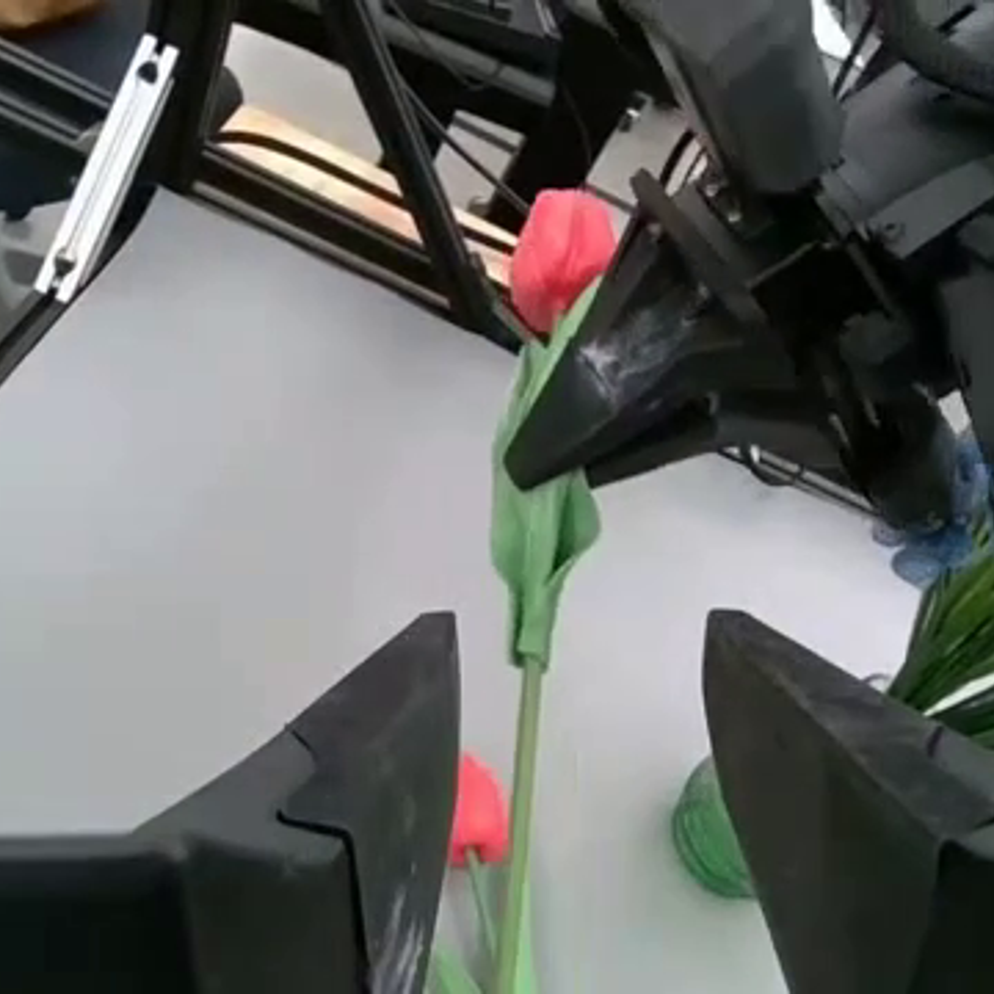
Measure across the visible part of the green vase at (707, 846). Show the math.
Physical size ≈ 5.7 cm
Opposite edges: (686, 781), (723, 896)
Size in pixels = √((723 − 686)² + (896 − 781)²) = 121 px
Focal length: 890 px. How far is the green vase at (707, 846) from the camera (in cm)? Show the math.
Depth = focal length × physical size / size in pixels = 890 × 5.7 / 121 = 41.9 cm
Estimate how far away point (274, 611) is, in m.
0.416
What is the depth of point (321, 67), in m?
0.752
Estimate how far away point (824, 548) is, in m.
0.656
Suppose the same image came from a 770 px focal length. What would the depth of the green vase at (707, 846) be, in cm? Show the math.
Depth = focal length × physical size / size in pixels = 770 × 5.7 / 121 = 36.3 cm
